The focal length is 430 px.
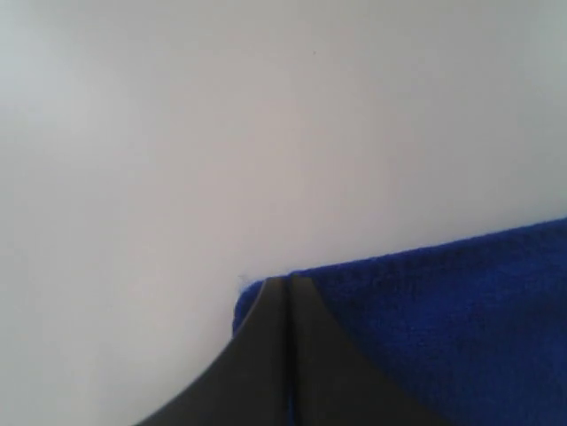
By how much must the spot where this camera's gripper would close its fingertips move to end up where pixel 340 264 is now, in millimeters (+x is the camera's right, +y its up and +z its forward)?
(16, 11, 9)

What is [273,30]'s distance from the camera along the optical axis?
0.496ft

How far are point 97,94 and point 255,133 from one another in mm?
55

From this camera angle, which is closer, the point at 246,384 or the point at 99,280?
the point at 246,384

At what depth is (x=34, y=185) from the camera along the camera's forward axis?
5.54 inches

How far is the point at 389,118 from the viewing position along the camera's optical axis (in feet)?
0.47

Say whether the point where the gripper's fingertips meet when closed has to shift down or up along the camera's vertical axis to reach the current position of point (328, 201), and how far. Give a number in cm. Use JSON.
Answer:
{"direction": "up", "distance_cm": 2.9}

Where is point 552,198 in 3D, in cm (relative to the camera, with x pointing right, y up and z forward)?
(8.2, -0.2, 13.4)

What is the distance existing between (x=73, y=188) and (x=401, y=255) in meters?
0.10

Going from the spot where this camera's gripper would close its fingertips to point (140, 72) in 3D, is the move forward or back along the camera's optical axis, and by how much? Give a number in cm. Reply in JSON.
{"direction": "forward", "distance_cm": 2.9}

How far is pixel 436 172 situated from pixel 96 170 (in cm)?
10.8

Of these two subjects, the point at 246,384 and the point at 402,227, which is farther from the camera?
the point at 402,227

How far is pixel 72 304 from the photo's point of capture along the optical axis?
0.13m

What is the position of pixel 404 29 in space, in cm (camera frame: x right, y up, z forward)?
(4.2, 5.6, 15.0)

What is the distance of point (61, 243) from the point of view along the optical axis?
136 mm

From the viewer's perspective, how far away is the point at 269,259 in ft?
0.43

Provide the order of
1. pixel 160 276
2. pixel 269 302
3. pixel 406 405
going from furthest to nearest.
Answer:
pixel 160 276 → pixel 269 302 → pixel 406 405

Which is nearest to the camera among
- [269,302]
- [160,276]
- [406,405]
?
[406,405]

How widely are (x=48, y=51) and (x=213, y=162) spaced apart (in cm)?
7.1

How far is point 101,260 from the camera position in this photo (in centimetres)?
13.4

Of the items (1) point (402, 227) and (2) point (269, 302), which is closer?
(2) point (269, 302)

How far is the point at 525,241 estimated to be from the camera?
0.417 feet

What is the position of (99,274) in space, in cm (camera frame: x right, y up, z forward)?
(-5.5, -2.5, 13.3)

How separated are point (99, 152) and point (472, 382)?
0.13 meters

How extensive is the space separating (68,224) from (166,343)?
0.158 ft

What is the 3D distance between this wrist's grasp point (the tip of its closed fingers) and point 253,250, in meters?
0.02

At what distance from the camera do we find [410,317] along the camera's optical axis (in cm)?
12.2
